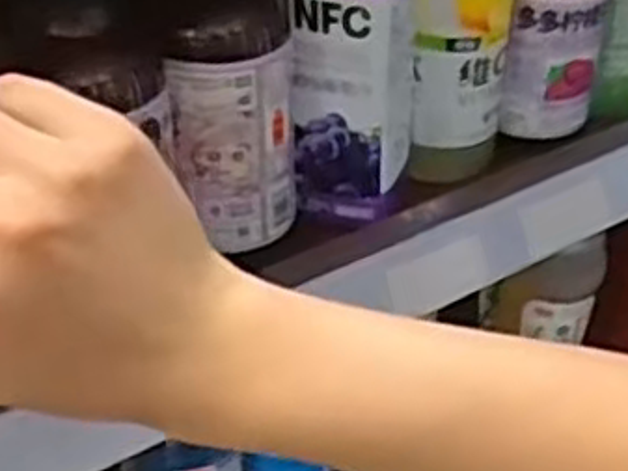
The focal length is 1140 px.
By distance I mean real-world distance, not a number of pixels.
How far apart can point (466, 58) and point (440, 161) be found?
2.55 inches

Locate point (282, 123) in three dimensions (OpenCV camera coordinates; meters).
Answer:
(-0.014, -0.052, 0.544)

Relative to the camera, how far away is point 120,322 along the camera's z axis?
0.973 ft

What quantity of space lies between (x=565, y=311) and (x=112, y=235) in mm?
631

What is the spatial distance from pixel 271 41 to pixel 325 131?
63 mm

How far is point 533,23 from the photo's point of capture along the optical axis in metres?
0.624

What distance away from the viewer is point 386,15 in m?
0.540

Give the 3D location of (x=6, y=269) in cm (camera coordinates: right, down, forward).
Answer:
(-7.1, 0.8, 27.6)

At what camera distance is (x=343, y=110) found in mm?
568

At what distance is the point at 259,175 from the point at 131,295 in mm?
254

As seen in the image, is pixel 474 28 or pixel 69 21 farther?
pixel 474 28

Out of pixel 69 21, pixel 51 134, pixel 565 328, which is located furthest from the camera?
pixel 565 328

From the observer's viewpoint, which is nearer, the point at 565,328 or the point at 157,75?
the point at 157,75

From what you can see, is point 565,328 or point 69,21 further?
point 565,328

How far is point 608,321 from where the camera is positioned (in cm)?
90.5

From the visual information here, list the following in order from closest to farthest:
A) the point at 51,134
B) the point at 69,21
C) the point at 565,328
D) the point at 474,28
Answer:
the point at 51,134, the point at 69,21, the point at 474,28, the point at 565,328

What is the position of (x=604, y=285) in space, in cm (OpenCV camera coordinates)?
(23.4, 4.0, 90.0)

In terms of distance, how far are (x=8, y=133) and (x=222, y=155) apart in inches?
9.57

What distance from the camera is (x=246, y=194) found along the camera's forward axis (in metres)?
0.550

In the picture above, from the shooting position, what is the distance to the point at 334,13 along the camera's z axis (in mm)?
541

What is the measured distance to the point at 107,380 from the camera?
0.996 ft

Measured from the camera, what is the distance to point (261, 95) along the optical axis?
1.722 ft
